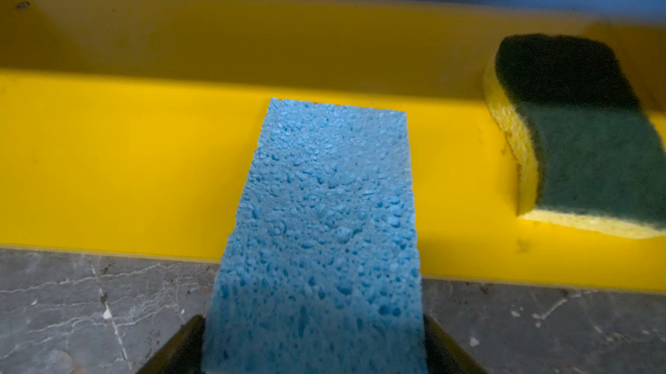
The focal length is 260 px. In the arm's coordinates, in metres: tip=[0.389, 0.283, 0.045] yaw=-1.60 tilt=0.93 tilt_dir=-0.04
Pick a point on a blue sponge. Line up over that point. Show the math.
Blue sponge: pixel (342, 246)
Going straight down, the gripper lands at: (308, 324)
Gap right in the image: about 0.013 m
Gap up in the image: about 0.025 m
Image right, in the arm's axes = (cos(yaw), sin(yaw)) = (cos(-1.60), sin(-1.60)) = (-0.029, -1.000)
Image up, in the arm's axes = (-sin(yaw), cos(yaw)) = (1.000, -0.029)
Move = gap right * image right + gap up * image up = 0.013 * (-0.029, -1.000) + 0.025 * (1.000, -0.029) = (0.025, -0.014) m
Goal = tip + move = (0.389, 0.283) + (0.025, -0.014) = (0.414, 0.269) m
Distance to move = sqrt(0.025^2 + (-0.014)^2) = 0.029 m
Lined up before moving (within 0.02 m)? 0.029 >= 0.02, so no
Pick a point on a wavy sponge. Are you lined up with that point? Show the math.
Wavy sponge: pixel (597, 175)
Going straight down, the gripper lands at: (308, 324)
Gap right in the image: about 0.138 m
Gap up in the image: about 0.060 m
Image right, in the arm's axes = (cos(yaw), sin(yaw)) = (cos(-1.60), sin(-1.60)) = (-0.029, -1.000)
Image up, in the arm's axes = (-sin(yaw), cos(yaw)) = (1.000, -0.029)
Move = gap right * image right + gap up * image up = 0.138 * (-0.029, -1.000) + 0.060 * (1.000, -0.029) = (0.056, -0.140) m
Goal = tip + move = (0.389, 0.283) + (0.056, -0.140) = (0.445, 0.143) m
Distance to move = sqrt(0.056^2 + (-0.140)^2) = 0.151 m
Lined up (within 0.02 m)? 0.151 >= 0.02, so no
